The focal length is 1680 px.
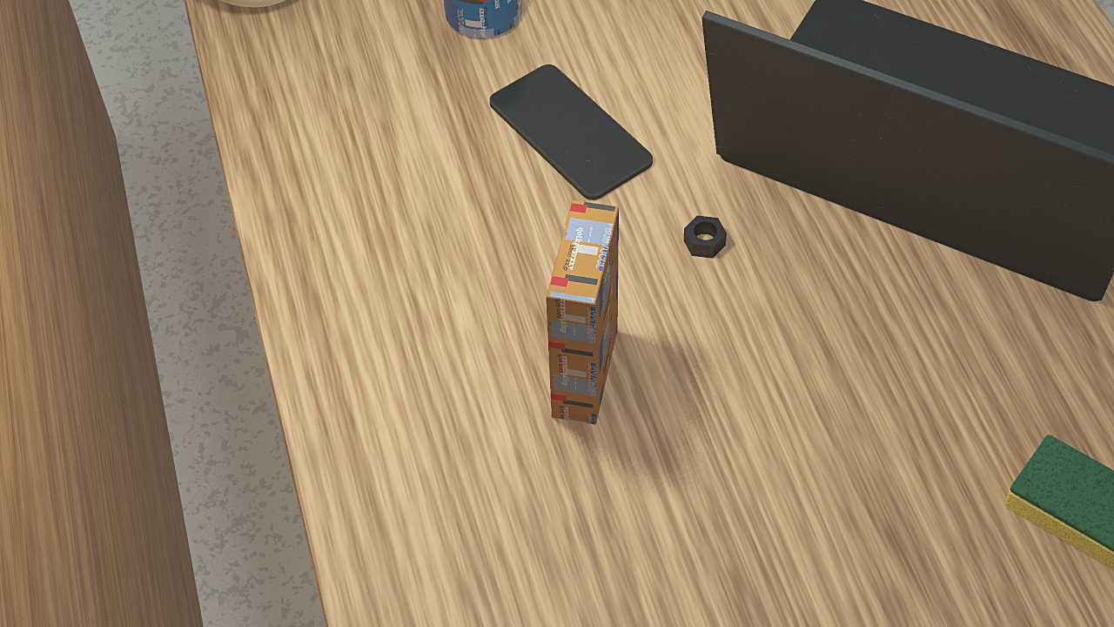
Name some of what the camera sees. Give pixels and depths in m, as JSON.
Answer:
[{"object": "box", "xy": [583, 311], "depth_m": 1.236}, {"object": "phone", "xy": [571, 131], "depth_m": 1.536}]

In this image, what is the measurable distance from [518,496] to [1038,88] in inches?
24.95

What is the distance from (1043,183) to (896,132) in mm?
119

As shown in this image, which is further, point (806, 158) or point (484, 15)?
point (484, 15)

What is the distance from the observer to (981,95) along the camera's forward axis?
1546 mm

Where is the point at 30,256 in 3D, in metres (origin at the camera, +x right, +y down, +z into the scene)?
(-0.415, -0.045, 1.325)

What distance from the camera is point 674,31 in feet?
5.319

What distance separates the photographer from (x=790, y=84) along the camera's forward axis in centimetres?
134.3

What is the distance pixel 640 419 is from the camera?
4.461 ft

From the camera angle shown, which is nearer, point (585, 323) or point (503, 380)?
point (585, 323)

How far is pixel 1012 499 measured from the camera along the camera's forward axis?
1.290 metres

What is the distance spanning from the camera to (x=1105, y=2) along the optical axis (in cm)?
253.9

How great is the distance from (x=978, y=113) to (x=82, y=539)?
735 millimetres

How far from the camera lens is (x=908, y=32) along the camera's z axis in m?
1.597

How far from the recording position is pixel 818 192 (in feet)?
4.877

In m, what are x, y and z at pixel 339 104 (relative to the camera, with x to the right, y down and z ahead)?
(-0.203, -0.195, 1.574)

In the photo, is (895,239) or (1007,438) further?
(895,239)

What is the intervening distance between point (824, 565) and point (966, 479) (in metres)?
0.139
